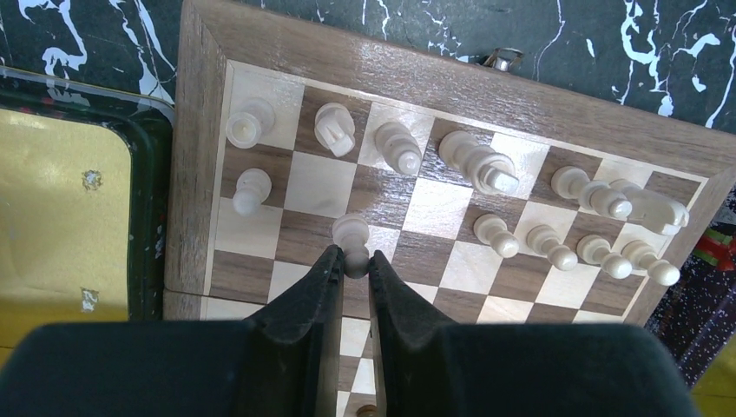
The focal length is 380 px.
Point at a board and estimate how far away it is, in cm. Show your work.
Pixel: (239, 256)
Opposite edges: (174, 158), (725, 194)
Span in pixels = √((725 − 174)² + (194 − 158)²) = 552 px
True span ≈ 28.7 cm
Depth = focal length × true span / span in pixels = 380 × 28.7 / 552 = 19.8 cm
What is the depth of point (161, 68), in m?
0.179
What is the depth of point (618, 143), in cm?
18.7
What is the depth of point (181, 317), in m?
0.206
